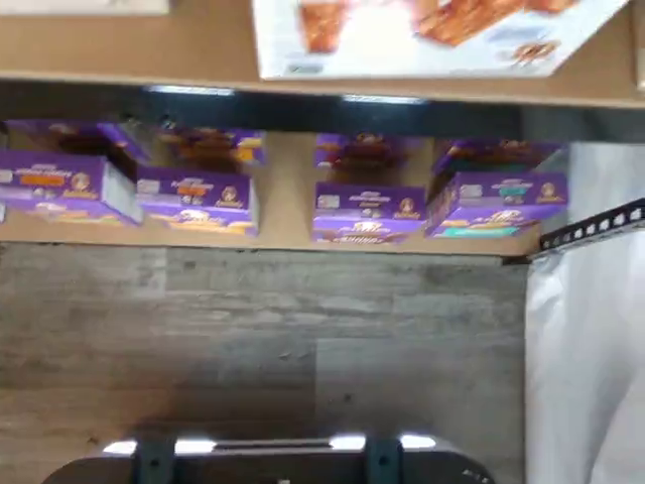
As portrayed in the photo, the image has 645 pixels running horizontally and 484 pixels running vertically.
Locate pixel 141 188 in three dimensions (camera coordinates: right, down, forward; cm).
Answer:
(-23.1, -7.9, 74.2)

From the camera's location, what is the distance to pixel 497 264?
40.56 inches

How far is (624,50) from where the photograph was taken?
306 mm

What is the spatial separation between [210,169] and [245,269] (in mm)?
172

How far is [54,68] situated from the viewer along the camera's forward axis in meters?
0.29

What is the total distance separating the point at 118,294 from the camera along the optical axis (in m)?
0.99

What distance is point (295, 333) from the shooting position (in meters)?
1.00

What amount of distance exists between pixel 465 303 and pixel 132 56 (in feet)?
2.67

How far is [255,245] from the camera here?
0.94 m

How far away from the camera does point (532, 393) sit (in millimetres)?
971

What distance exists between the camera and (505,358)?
101.3cm

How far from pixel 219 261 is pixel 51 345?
29.5cm

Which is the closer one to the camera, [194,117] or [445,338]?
[194,117]

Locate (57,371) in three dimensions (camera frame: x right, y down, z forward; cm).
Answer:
(-43.6, 18.9, 97.6)

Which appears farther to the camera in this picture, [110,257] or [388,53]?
[110,257]

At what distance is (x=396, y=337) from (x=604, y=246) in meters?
0.36

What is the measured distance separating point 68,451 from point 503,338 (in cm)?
72.4

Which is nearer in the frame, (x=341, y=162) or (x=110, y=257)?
(x=341, y=162)

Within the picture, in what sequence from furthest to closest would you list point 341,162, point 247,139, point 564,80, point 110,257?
point 110,257 → point 341,162 → point 247,139 → point 564,80

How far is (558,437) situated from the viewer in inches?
37.90

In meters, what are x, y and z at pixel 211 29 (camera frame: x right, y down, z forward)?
(-0.058, -0.108, 0.298)

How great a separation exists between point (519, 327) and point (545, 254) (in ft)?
0.47

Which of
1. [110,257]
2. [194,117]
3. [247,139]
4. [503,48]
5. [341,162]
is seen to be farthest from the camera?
[110,257]
